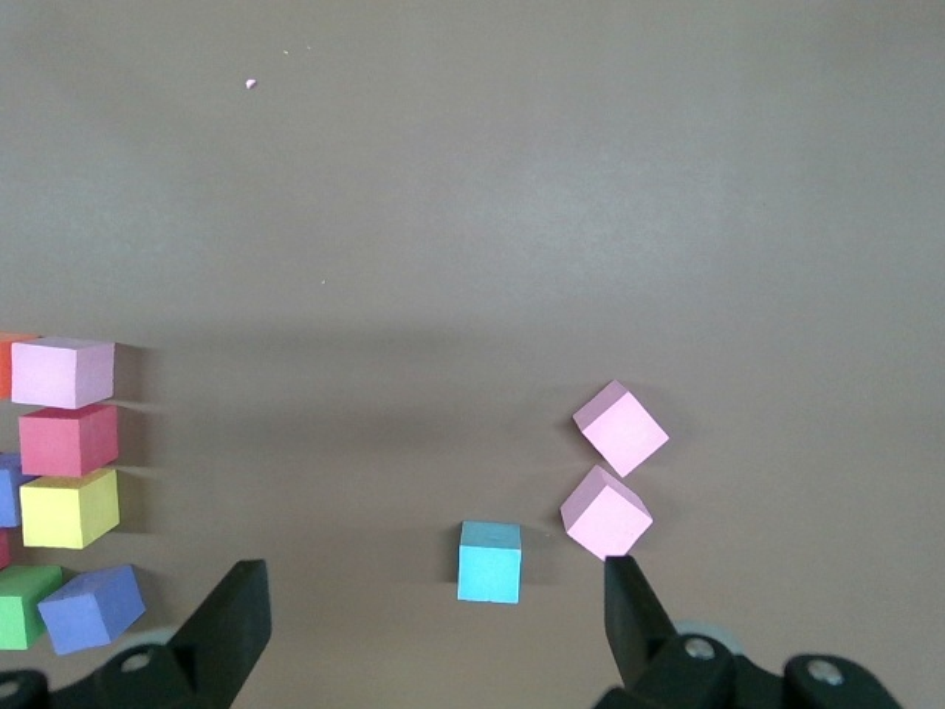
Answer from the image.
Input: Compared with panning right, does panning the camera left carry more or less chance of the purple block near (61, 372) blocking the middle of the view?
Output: more
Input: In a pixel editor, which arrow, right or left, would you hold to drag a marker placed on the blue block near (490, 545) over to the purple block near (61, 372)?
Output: left
